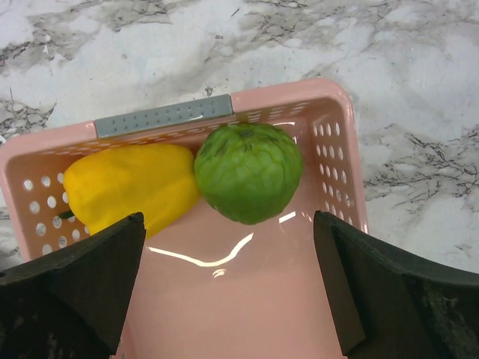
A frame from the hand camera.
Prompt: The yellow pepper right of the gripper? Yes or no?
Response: no

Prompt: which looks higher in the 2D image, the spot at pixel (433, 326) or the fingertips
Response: the fingertips

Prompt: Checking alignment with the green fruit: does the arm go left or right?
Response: right

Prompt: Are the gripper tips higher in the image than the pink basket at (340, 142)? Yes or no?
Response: no

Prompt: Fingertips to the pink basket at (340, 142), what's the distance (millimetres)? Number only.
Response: 82

